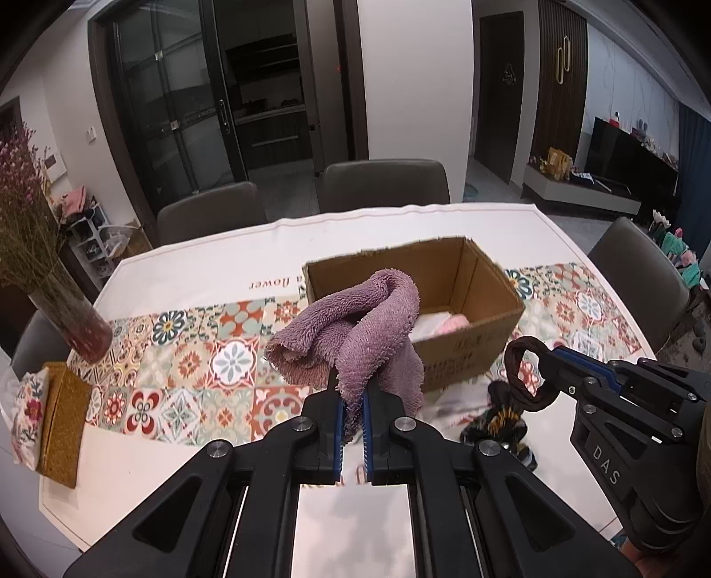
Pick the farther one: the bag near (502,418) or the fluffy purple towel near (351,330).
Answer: I'd go with the bag.
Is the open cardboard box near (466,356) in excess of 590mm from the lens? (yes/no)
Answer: No
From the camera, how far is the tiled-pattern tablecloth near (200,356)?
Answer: It's 439mm away.
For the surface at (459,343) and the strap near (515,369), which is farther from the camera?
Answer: the surface at (459,343)
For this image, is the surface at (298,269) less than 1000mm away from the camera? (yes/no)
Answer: Yes
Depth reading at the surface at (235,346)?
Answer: Looks like 450mm.
